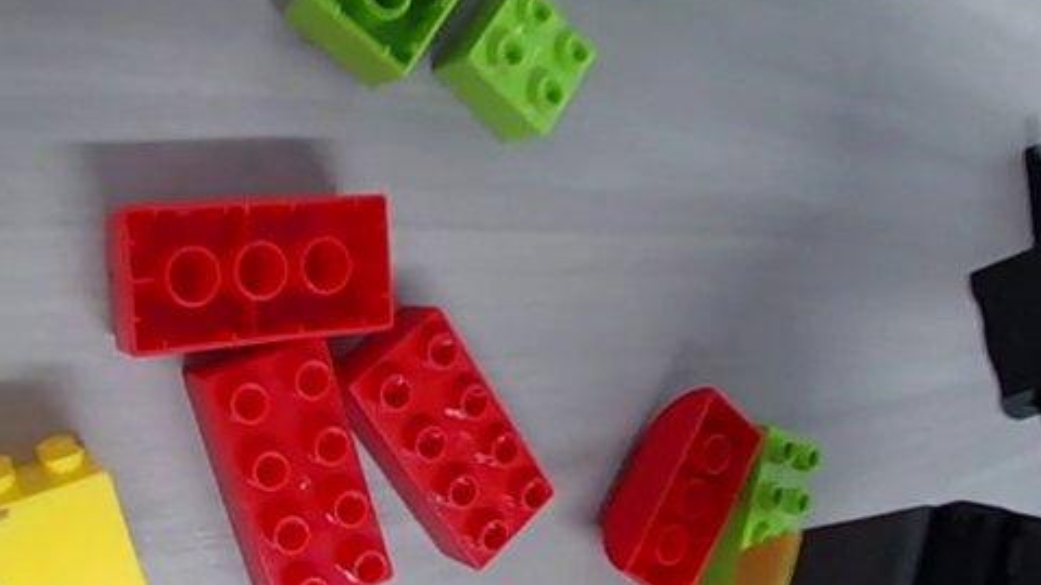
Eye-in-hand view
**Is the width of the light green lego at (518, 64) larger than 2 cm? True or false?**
True.

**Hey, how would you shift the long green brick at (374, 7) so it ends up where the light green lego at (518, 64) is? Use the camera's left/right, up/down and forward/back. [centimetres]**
Right: 3.6 cm, down: 0.8 cm, forward: 2.4 cm.

